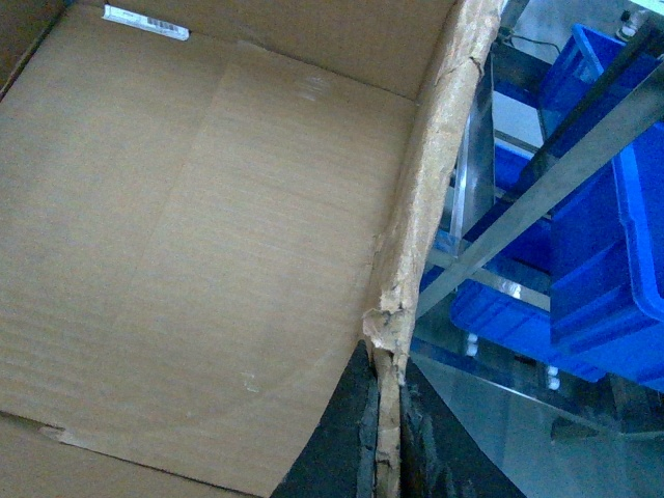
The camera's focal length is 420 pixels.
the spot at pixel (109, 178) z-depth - 0.27 meters
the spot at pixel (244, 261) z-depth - 0.27 meters
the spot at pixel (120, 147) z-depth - 0.28 meters
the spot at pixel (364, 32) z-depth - 0.28 meters
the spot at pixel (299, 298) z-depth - 0.27 meters
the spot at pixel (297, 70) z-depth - 0.32 meters
